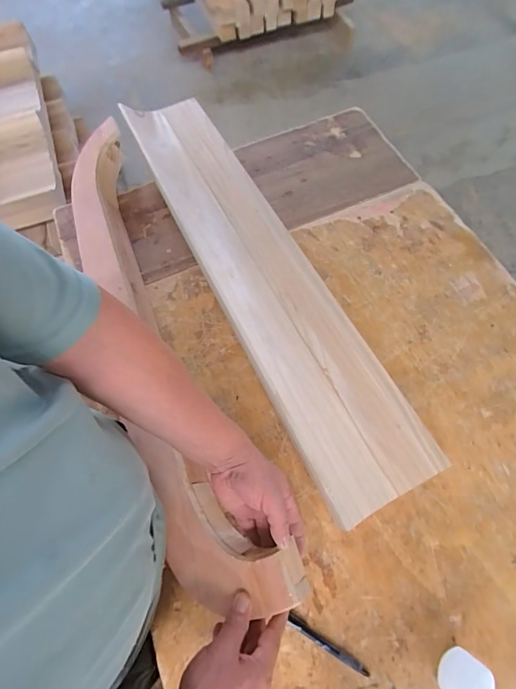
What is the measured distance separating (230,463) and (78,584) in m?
0.216

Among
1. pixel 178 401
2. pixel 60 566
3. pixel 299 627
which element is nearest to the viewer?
pixel 60 566

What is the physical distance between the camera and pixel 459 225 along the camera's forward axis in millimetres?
696

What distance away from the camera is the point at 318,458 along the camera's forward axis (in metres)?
0.475

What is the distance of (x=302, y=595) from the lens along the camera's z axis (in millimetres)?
415

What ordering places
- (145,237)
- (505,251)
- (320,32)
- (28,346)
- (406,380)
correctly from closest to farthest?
(28,346) < (406,380) < (145,237) < (505,251) < (320,32)

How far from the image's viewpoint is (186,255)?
709 millimetres

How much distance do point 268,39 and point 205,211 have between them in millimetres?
1604

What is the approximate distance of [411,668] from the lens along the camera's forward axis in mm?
434

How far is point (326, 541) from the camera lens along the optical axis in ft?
1.631

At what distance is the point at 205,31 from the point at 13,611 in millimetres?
2162

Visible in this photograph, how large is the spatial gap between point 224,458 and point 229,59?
1.994 meters

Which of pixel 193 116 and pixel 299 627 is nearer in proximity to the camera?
pixel 299 627

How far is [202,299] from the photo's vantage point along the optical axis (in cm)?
66.7

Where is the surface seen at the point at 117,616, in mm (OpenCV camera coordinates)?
(-96, 186, 254)

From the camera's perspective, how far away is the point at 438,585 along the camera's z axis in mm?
468

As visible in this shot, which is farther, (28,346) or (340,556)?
(340,556)

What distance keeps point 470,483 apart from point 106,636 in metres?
0.483

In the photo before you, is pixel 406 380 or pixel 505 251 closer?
pixel 406 380

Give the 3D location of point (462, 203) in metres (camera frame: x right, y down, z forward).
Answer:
(0.947, -0.650, 1.662)

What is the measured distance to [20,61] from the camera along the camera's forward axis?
1.175 meters

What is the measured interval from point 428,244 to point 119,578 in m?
0.699

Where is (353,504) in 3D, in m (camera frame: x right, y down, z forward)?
(0.118, 0.197, 0.450)
